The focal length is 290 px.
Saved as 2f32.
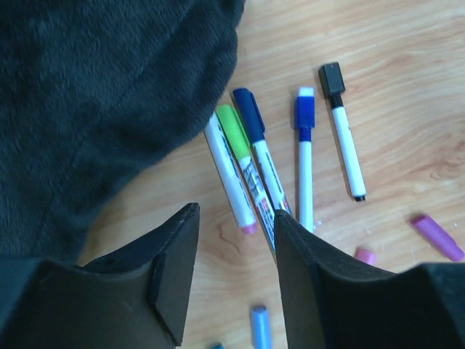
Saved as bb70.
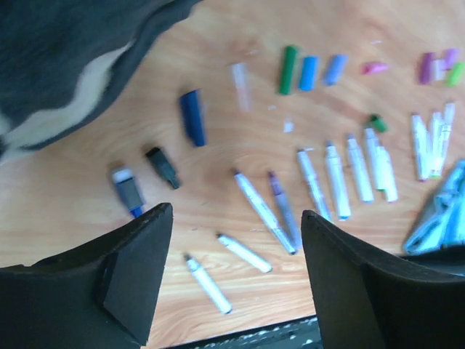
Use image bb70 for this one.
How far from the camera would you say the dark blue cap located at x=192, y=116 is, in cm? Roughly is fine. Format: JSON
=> {"result_cm": 21}
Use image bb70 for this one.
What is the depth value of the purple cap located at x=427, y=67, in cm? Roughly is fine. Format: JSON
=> {"result_cm": 39}
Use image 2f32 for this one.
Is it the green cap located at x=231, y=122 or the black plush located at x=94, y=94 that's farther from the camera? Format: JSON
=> {"result": "green cap"}
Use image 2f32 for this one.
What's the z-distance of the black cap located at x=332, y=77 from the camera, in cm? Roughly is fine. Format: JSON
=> {"result_cm": 21}
